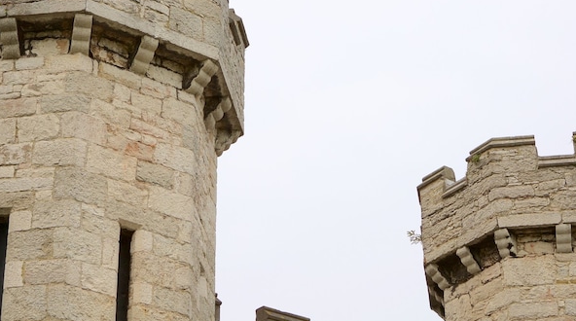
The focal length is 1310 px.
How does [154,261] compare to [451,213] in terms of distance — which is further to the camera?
[451,213]

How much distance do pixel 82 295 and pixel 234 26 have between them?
369 cm

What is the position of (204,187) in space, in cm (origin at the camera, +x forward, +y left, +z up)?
(1198, 76, -25)

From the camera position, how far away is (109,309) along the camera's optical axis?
10.3m

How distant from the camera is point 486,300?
49.4 ft

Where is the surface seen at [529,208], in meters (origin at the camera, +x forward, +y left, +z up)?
(14.82, -2.73, -0.54)

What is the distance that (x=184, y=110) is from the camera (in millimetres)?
11681

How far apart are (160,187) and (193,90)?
114 cm

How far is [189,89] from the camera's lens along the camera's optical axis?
38.7ft

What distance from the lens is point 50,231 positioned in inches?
408

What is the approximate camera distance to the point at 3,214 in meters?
10.6

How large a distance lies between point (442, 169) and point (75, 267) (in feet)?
22.8

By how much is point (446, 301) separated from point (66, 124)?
21.9 feet

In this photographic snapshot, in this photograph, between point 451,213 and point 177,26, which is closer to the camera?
point 177,26

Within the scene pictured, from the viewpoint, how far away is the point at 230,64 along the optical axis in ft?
41.0

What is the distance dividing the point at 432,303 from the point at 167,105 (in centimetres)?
622

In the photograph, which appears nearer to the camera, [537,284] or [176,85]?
[176,85]

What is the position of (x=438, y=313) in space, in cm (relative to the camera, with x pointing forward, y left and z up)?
(1663, -191, -194)

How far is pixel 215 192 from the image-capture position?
12495 millimetres

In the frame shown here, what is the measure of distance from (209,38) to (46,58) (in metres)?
1.58

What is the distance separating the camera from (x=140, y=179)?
433 inches
